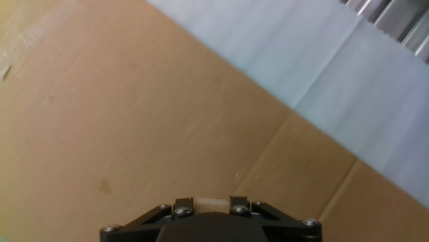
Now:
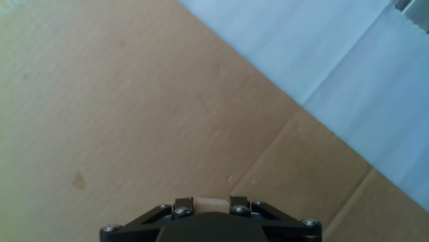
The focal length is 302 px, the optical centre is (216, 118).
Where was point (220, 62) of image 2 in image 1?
[220, 76]
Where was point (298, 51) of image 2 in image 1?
[287, 62]
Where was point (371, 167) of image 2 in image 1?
[357, 158]
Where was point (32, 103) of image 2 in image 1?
[58, 122]
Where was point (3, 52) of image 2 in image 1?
[28, 79]
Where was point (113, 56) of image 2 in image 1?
[127, 76]
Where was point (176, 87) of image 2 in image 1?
[183, 100]
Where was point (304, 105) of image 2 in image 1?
[296, 108]
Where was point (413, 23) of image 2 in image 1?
[384, 32]
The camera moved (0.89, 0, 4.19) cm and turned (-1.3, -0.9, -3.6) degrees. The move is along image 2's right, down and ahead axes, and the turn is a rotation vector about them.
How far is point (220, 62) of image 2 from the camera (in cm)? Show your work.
Same point in image 1: (220, 76)
Lens distortion: small
Without the rotation = (220, 76) rotated by (1.3, 0.9, 3.6) degrees = (228, 69)
Disparity in x = 228 - 220 = 8 px, too small to triangulate
Estimated depth ≈ 28.8 cm
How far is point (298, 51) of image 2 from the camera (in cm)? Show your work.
Same point in image 1: (287, 62)
Lens distortion: small
Without the rotation = (287, 62) rotated by (1.3, 0.9, 3.6) degrees = (296, 59)
Disparity in y = 59 - 51 = 8 px, too small to triangulate
Estimated depth ≈ 29.5 cm
